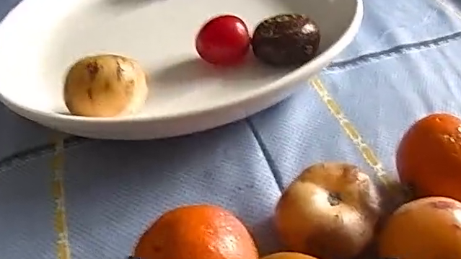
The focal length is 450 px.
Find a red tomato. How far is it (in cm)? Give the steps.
Pixel: (221, 42)
Edge pixels: (195, 40), (249, 40)
Size in pixels = 249 − 195 = 54 px
True size ≈ 3.2 cm
Distance from the camera = focal length × true size ÷ size in pixels = 450 × 3.2 ÷ 54 = 26.7 cm
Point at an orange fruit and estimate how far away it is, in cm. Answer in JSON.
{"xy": [197, 247], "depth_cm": 14.3}
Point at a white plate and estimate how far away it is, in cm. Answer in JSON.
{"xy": [105, 6], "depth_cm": 34.0}
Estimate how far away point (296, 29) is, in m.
0.25
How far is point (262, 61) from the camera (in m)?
0.27
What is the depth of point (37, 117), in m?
0.20
